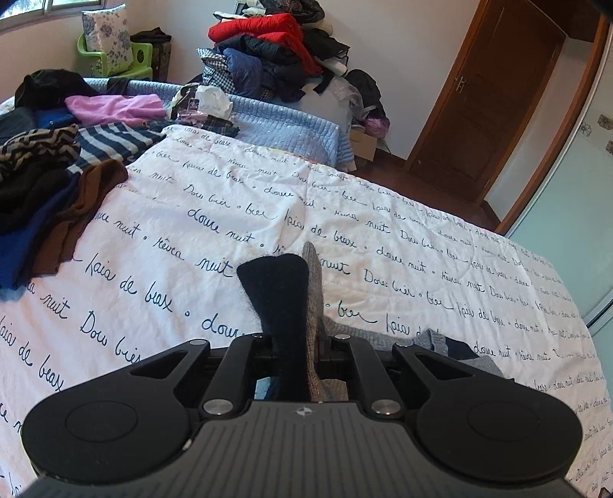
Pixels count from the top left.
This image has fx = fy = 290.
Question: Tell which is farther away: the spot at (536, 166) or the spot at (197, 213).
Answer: spot at (536, 166)

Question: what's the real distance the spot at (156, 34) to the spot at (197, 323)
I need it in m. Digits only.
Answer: 2.56

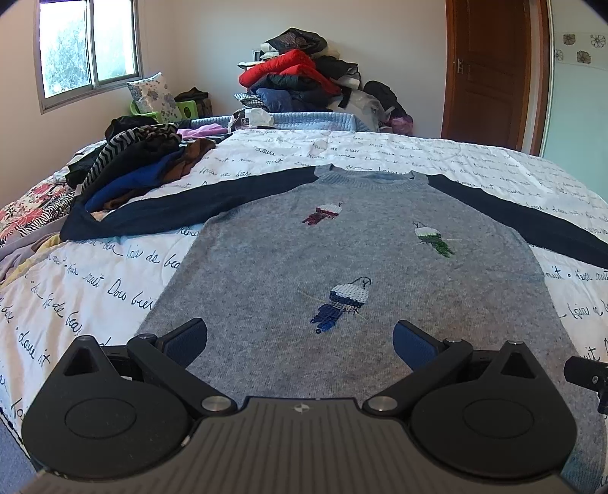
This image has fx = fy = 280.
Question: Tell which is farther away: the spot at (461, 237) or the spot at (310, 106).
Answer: spot at (310, 106)

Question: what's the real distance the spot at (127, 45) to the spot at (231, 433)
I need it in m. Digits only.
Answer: 2.92

